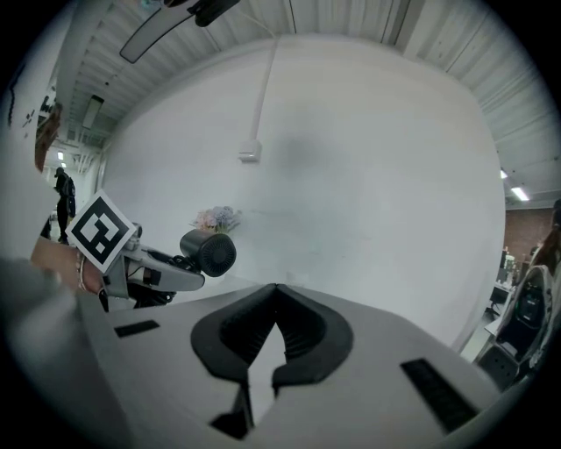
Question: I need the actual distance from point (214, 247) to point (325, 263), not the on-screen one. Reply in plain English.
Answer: Roughly 45 cm in a straight line.

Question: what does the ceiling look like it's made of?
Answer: Corrugated metal panels

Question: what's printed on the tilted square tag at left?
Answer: A black and white fiducial-style pattern

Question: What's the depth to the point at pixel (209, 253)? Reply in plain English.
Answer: Roughly 19 cm from the viewpoint.

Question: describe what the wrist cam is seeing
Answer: A fisheye view past a gripper with black fingertips, showing a large blank white wall, another hand-held device with a square marker on the left, and an office-like space with people at the edges.

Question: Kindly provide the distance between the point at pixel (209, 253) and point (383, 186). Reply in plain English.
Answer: 64 cm

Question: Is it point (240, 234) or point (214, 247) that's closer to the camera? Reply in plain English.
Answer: Point (214, 247), it seems.

